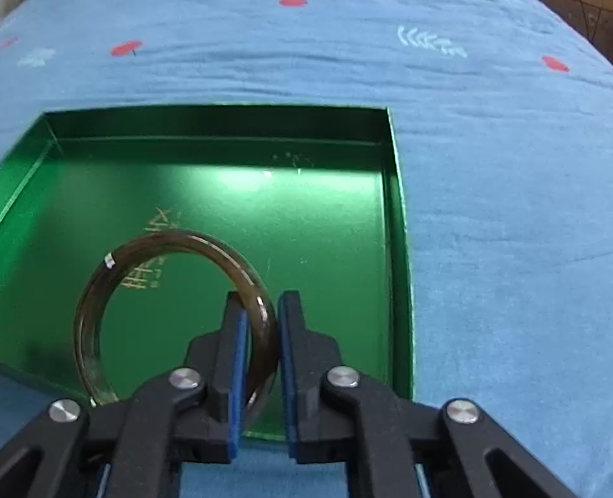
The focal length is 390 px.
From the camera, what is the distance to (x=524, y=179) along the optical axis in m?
0.269

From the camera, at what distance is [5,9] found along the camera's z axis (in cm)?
95.8

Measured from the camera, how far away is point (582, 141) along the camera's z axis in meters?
0.299

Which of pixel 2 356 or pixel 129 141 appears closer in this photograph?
pixel 2 356

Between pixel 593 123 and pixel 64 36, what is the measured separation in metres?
0.761

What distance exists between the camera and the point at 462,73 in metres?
0.368

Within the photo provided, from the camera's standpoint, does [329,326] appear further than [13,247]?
No

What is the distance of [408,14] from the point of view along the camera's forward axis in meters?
0.472

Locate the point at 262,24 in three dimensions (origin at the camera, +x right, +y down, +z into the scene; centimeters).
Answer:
(-5.1, -28.7, 44.1)

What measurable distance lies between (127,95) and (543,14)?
2.387ft

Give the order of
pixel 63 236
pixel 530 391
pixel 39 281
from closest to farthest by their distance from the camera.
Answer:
pixel 530 391
pixel 39 281
pixel 63 236

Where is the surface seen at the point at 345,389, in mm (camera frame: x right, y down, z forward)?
(9, 30, 78)

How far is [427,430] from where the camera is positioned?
2.77 inches

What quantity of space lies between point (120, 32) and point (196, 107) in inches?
13.35

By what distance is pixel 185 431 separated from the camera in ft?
0.223

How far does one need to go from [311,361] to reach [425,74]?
36.3cm

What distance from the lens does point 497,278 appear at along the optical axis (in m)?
0.219
